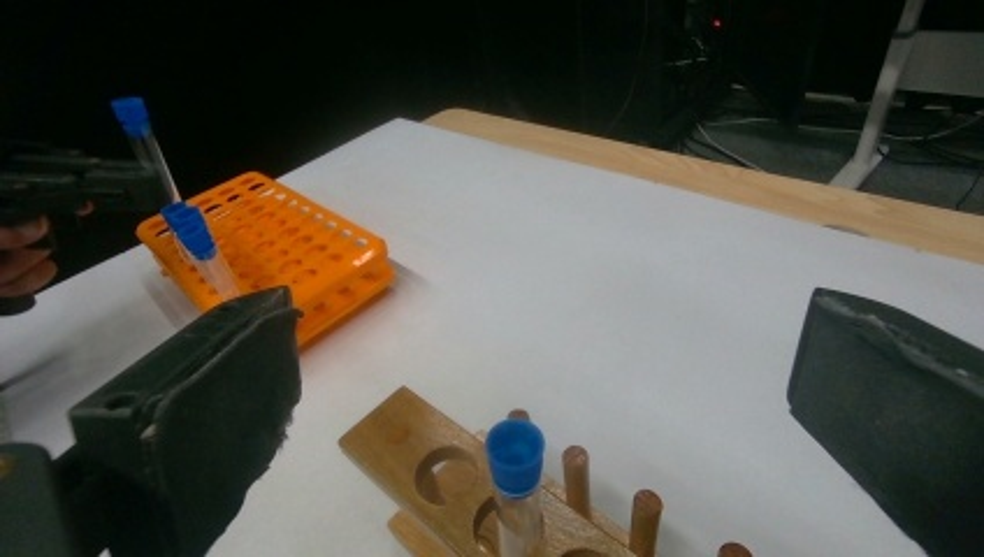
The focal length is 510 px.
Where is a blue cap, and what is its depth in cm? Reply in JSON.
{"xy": [514, 439], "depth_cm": 14.2}
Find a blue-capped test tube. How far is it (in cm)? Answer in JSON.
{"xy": [128, 105], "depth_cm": 29.5}
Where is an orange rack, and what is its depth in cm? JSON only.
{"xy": [288, 242], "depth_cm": 39.5}
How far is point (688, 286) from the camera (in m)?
0.355
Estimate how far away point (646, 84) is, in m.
1.533
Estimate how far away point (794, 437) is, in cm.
25.7
